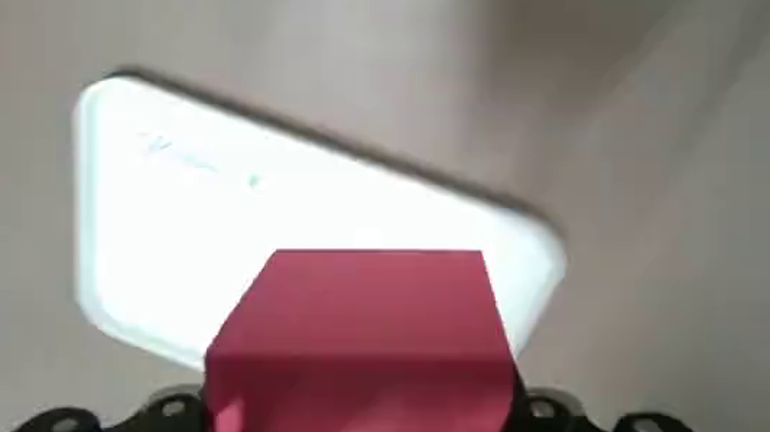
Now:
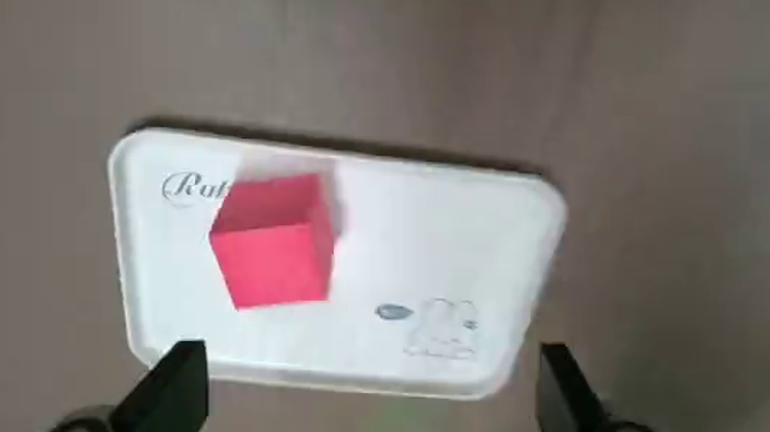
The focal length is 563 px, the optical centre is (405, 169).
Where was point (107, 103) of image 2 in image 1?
[85, 39]
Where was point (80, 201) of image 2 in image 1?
[48, 140]
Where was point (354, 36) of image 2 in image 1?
[362, 12]
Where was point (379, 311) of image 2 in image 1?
hidden
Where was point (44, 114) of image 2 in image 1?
[19, 39]
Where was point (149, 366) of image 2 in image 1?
[100, 327]
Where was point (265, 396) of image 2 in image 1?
hidden
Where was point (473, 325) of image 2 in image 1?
hidden
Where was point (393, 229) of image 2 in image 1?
[376, 244]
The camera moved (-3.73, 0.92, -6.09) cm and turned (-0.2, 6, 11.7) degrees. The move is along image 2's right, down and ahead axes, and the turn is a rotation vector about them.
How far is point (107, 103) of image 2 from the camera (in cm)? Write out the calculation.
Match in image 1: (85, 39)
Lens distortion: small
Corrected for the turn = (85, 39) rotated by (0.2, -6, -11.7) degrees = (-20, 106)
Shift in x = -20 - 107 = -127 px
Pixels from centre = -20 - 405 = -425 px
Depth = (focal length * move right - pixels from centre * move ahead) / shift = (563 * (-3.73) - (-425) * (-6.09)) / (-127) = (-2099.99 - 2588.25) / (-127) = -4688.24 / (-127) = 36.9 cm
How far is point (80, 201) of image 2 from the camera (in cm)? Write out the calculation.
Match in image 1: (48, 140)
Lens distortion: small
Corrected for the turn = (48, 140) rotated by (0.2, -6, -11.7) degrees = (-39, 221)
Shift in x = -39 - 80 = -119 px
Pixels from centre = -39 - 405 = -444 px
Depth = (focal length * move right - pixels from centre * move ahead) / shift = (563 * (-3.73) - (-444) * (-6.09)) / (-119) = (-2099.99 - 2703.96) / (-119) = -4803.95 / (-119) = 40.4 cm
